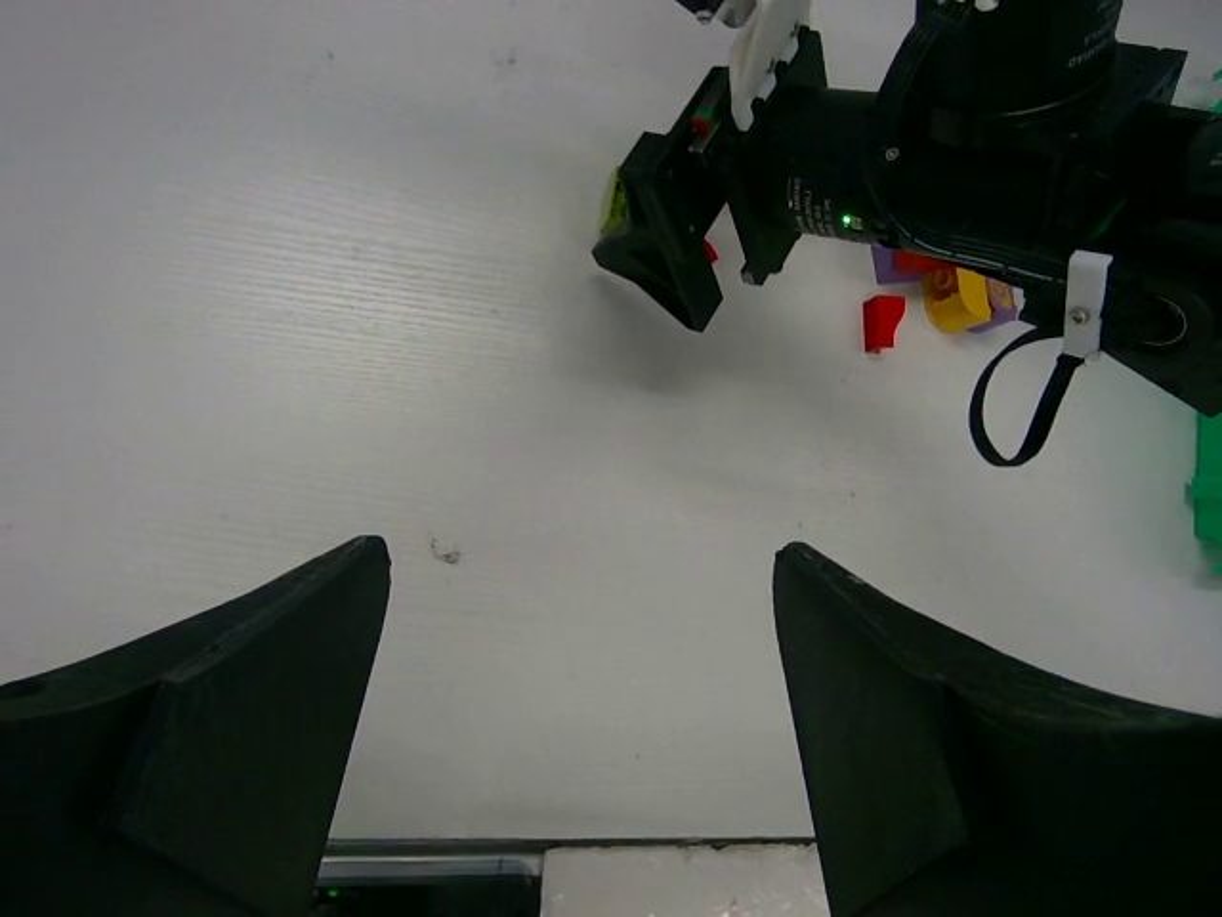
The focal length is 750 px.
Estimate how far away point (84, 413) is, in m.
0.34
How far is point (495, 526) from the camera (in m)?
0.38
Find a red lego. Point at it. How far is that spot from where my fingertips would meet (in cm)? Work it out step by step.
Where the fingertips would meet: pixel (576, 554), depth ≈ 14.9 cm
Red lego: pixel (883, 321), depth ≈ 43.6 cm
Forward = object depth − fingertip depth = 43.6 − 14.9 = 28.7 cm
Right of the fingertips ≈ 16.9 cm
Down from the fingertips ≈ -10.4 cm
Distance = √(forward² + right² + down²) = √(28.7² + 16.9² + (-10.4)²) = 34.9 cm
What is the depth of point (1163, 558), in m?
0.49
